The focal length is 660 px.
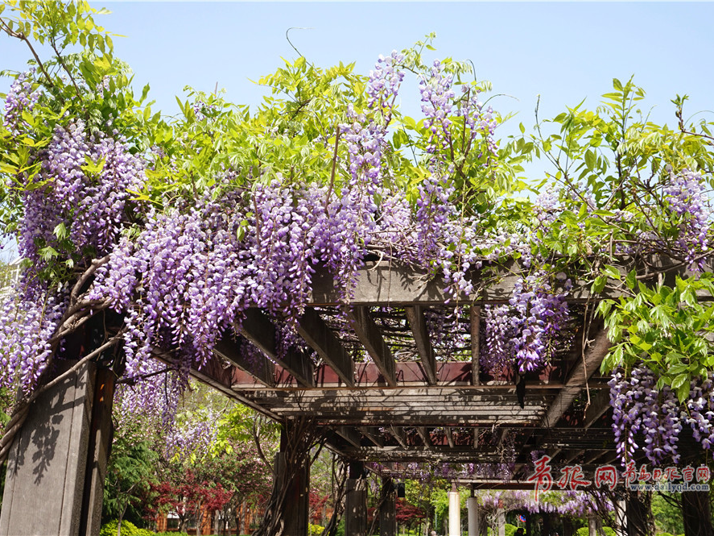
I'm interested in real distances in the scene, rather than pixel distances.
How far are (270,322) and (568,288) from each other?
1559 millimetres

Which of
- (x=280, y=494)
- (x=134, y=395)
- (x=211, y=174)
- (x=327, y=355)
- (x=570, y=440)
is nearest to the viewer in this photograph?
(x=211, y=174)

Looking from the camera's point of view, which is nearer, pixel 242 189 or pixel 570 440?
pixel 242 189

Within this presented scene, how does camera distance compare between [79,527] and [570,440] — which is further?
[570,440]

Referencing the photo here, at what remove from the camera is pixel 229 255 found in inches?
100

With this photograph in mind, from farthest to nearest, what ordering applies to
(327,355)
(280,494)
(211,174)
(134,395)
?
(280,494), (134,395), (327,355), (211,174)

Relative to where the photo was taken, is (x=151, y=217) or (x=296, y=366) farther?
(x=296, y=366)

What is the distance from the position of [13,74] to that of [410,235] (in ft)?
5.37

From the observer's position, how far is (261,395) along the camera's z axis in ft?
17.9

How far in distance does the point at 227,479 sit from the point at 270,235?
15903mm

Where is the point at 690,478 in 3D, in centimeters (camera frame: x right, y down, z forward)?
(365, 230, 725)

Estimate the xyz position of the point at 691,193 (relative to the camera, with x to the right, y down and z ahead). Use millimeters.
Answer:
(1230, -275, 2431)

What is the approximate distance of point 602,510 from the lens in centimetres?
1070

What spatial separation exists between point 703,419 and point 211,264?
193cm

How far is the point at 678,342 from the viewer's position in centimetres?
224

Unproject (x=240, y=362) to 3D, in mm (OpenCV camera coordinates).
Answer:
(-660, 533, 3730)

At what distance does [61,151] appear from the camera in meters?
2.50

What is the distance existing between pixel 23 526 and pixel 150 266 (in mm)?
1063

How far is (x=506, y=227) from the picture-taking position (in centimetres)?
262

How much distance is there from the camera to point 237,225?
8.44 feet

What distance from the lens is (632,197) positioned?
254cm

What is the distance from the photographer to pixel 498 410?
6.06 m

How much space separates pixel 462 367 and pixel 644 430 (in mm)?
2070
